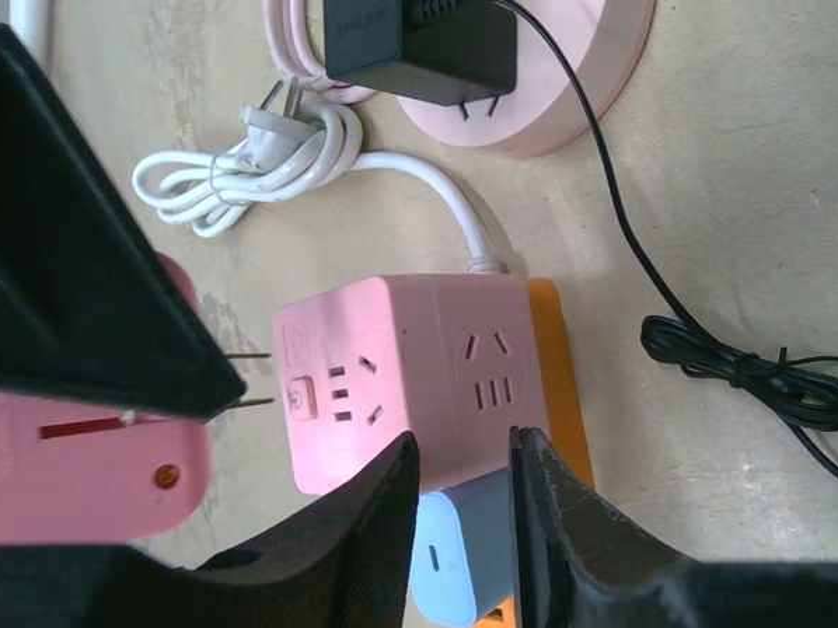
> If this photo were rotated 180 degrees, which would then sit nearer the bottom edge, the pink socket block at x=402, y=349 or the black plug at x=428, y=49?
the black plug
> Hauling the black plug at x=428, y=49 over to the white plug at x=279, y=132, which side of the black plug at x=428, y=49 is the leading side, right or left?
left
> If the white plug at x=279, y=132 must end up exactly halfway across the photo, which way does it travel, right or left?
right
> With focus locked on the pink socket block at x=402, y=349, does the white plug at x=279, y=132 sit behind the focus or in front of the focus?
behind the focus
